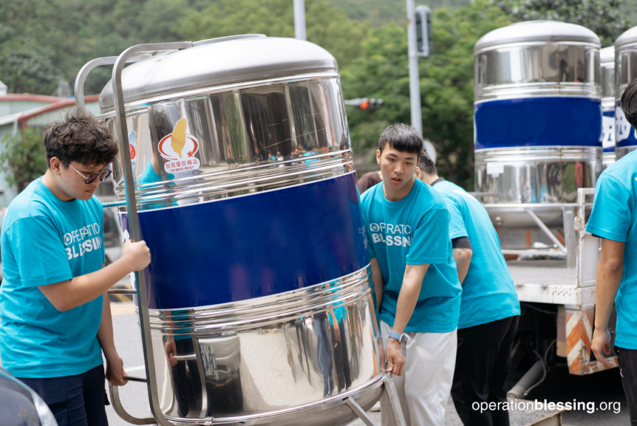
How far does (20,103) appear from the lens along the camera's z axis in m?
25.7

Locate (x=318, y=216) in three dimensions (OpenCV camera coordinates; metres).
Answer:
(0.00, 0.01, 2.56)

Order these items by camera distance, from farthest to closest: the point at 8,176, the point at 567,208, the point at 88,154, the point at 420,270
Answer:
the point at 8,176
the point at 567,208
the point at 420,270
the point at 88,154

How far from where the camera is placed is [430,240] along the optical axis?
2.98 m

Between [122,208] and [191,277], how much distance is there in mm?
551

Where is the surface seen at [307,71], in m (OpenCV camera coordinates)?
(-0.05, -0.58, 2.58)

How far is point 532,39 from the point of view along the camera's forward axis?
6234mm

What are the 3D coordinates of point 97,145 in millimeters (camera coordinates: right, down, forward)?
(-830, -256, 2383)

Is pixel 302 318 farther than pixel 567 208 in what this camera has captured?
No

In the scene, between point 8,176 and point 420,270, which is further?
point 8,176

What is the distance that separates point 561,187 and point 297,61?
180 inches

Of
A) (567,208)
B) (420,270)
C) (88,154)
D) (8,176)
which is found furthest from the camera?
(8,176)

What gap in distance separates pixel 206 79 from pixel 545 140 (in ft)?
15.5

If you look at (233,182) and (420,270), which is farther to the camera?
(420,270)

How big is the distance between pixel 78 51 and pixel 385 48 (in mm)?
52480

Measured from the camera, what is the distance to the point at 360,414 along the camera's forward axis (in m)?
2.68

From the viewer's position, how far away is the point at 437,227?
9.83 feet

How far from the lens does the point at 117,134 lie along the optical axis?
8.63 feet

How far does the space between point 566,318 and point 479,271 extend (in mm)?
1198

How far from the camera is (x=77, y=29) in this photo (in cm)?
7038

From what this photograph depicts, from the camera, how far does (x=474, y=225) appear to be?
366 centimetres

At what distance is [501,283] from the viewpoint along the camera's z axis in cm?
368

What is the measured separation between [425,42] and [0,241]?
1247cm
